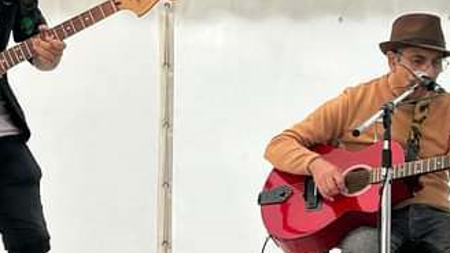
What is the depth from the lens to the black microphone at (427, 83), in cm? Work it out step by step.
Edges: (415, 79), (444, 89)
Physical size across the line of sight ≈ 8.6 cm
Size in pixels = sqrt((444 - 415)^2 + (89 - 79)^2) = 31 px
Focal length ≈ 990 px
Depth = focal length * physical size / size in pixels = 990 * 8.6 / 31 = 274.6 cm
